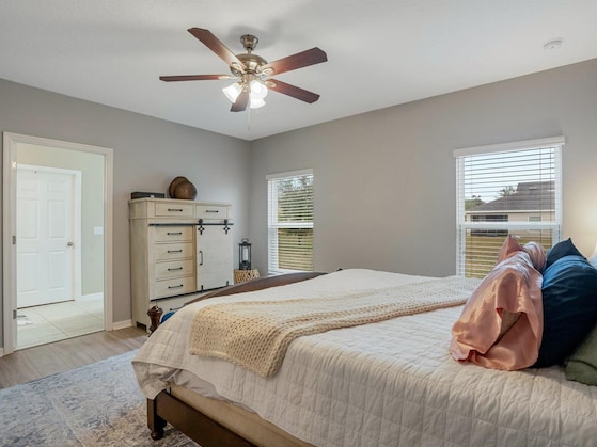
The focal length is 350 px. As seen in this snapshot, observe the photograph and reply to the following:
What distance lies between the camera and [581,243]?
2.88 m

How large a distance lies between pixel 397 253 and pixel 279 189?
214cm

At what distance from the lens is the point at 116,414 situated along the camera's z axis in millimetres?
2235

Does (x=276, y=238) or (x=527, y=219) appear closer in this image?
(x=527, y=219)

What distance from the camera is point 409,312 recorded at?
66.8 inches

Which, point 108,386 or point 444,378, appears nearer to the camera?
point 444,378

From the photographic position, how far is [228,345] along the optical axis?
4.99 ft

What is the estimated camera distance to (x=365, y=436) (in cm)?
108

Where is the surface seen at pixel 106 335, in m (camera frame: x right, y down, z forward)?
(-2.07, 1.21, 3.81)

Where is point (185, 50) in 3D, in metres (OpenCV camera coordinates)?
(-0.87, -1.34, 2.72)

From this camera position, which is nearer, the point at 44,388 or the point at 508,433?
the point at 508,433

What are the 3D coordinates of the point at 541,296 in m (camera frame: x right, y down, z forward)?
(0.76, 0.23, 1.04)

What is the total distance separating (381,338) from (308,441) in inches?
17.6

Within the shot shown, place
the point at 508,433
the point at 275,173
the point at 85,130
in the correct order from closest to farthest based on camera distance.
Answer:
the point at 508,433
the point at 85,130
the point at 275,173

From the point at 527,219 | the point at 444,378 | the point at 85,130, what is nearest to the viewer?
the point at 444,378

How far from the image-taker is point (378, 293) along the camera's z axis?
7.02ft

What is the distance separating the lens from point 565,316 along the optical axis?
98 centimetres

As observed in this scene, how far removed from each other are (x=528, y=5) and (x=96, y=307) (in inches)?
232

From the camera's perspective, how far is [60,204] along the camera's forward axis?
544 centimetres

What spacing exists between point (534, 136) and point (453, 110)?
80 cm

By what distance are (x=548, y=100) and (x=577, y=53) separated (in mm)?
404

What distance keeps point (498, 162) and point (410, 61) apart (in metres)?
1.34

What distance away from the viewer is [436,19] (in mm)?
2270
